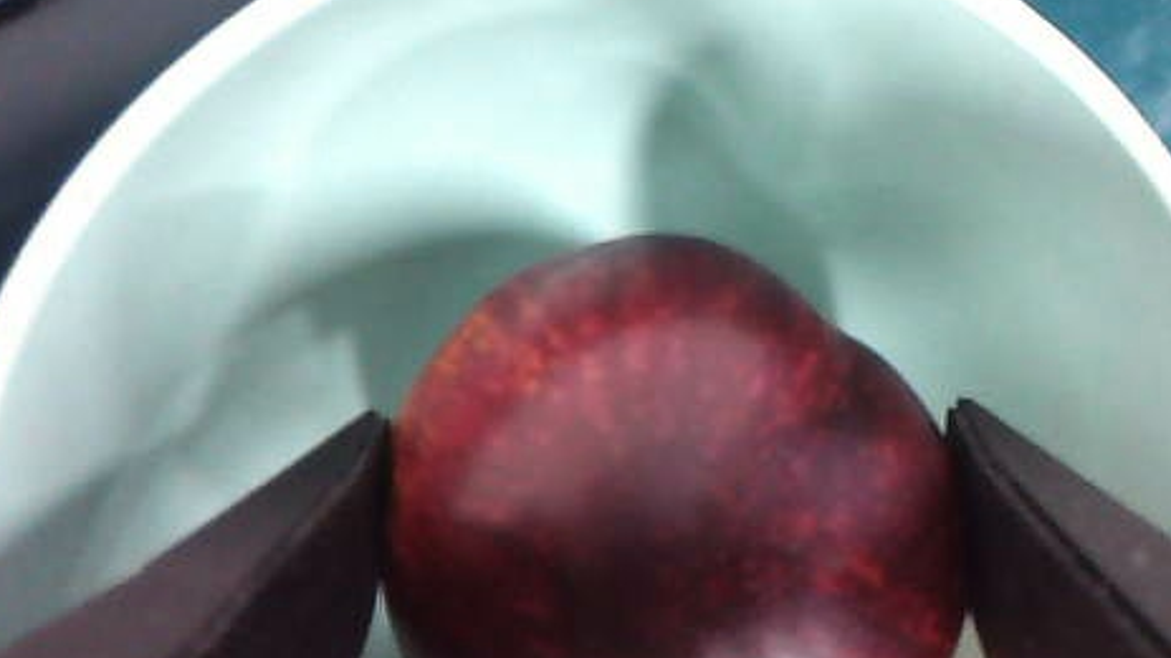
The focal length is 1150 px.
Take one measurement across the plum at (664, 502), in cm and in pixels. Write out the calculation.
True span ≈ 5.2 cm
Edge pixels: (390, 502), (954, 502)
Apparent span = 954 − 390 = 564 px
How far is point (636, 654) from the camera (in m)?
0.092
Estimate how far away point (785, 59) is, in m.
0.137
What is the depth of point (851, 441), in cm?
10.1
